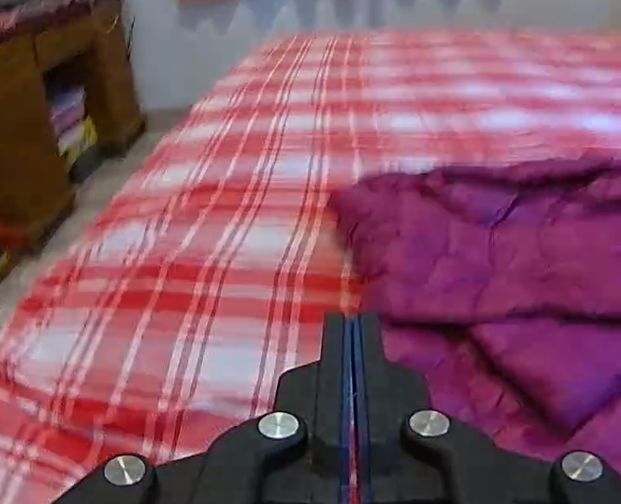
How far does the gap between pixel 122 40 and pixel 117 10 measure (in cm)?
14.8

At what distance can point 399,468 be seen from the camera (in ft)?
0.25

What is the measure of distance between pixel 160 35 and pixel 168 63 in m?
0.15

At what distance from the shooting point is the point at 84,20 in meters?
1.76

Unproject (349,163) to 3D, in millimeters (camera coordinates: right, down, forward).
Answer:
(49, -110, 613)

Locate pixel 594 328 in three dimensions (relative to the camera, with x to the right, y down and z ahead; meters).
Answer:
(0.201, 0.060, 0.312)

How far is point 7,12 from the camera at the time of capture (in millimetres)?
1341

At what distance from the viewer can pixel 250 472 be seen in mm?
71

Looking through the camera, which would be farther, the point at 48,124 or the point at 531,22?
the point at 531,22

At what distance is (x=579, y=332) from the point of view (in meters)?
0.31

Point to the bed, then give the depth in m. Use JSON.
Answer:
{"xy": [194, 285], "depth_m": 0.432}

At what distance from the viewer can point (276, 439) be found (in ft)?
0.26

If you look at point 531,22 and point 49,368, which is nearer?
point 49,368

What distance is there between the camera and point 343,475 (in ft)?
0.25

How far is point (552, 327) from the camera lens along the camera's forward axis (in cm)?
32.1

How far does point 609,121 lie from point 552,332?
54.2 centimetres

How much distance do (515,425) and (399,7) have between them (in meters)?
2.18

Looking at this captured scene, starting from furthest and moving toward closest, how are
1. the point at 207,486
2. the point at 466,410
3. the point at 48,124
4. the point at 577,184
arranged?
1. the point at 48,124
2. the point at 577,184
3. the point at 466,410
4. the point at 207,486

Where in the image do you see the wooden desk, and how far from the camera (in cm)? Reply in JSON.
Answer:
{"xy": [17, 116], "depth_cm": 140.8}
